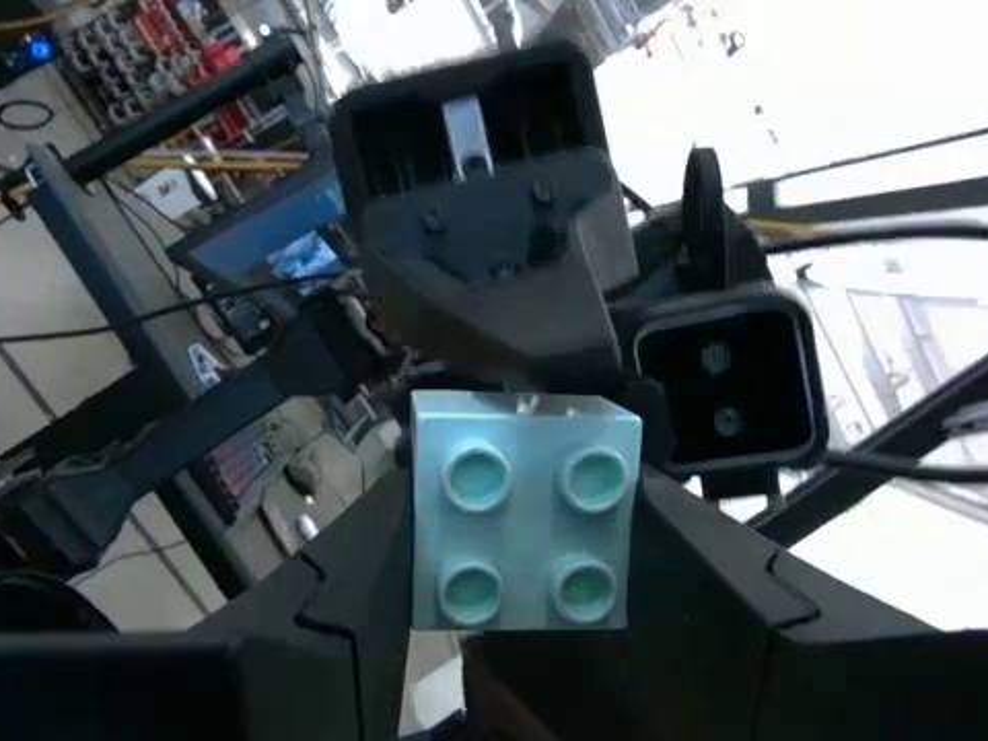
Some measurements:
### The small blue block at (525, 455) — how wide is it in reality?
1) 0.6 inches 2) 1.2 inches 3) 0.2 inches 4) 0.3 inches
2) 1.2 inches

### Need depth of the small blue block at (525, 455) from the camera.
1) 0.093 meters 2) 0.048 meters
1) 0.093 meters

